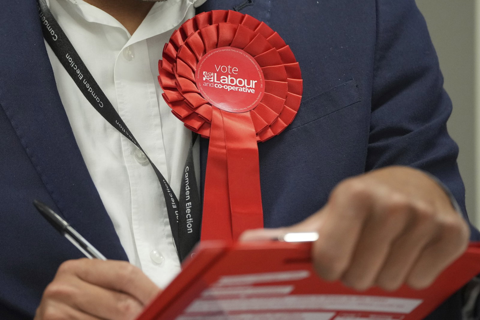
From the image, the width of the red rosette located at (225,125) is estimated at 10 cm.
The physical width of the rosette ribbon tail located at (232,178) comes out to 4 cm.
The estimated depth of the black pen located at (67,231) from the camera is 47 cm.
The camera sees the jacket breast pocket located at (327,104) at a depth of 63 cm.
